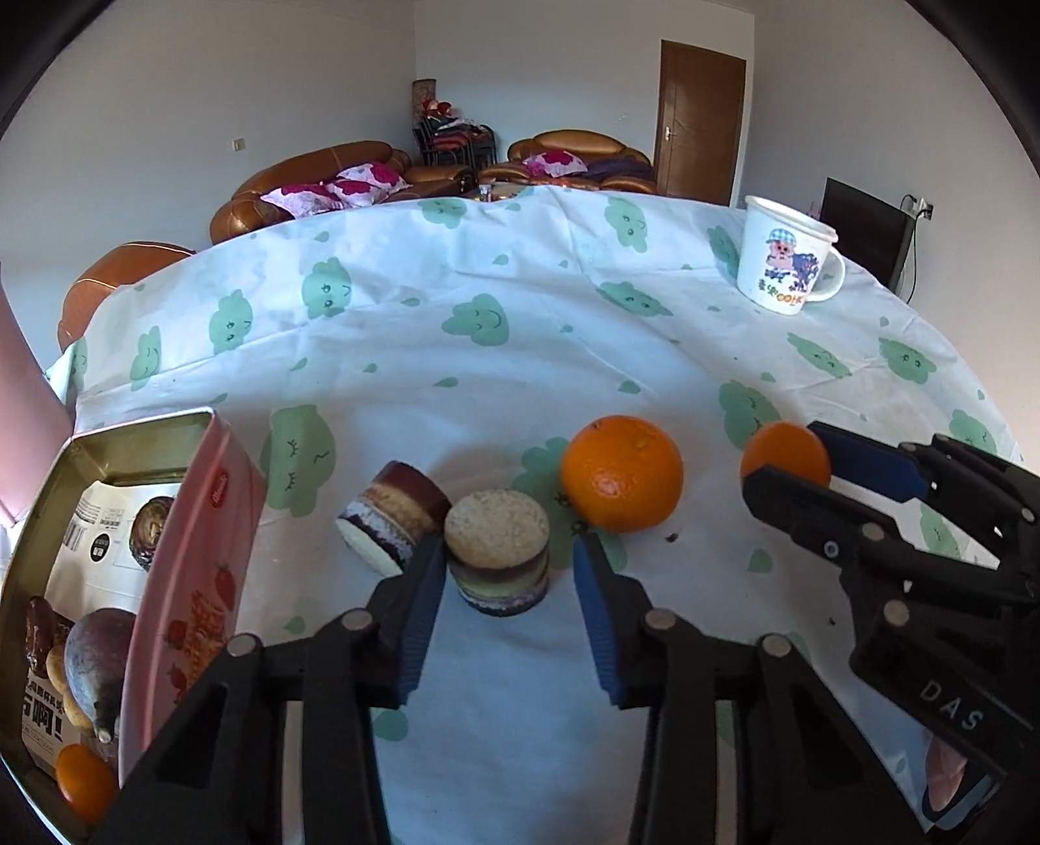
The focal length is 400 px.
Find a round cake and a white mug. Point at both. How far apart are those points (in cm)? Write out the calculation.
Round cake: at (496, 532), depth ~ 11.8 cm
White mug: at (785, 250), depth ~ 25.6 cm
Difference across the image ~ 31.7 cm
Depth difference = 25.6 - 11.8 = 13.8 cm
Straight-line distance = sqrt(difference across the image**2 + depth difference**2) = sqrt(31.7**2 + 13.8**2) = 34.6 cm
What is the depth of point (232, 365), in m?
0.239
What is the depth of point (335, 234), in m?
0.287
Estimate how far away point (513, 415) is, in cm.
19.6
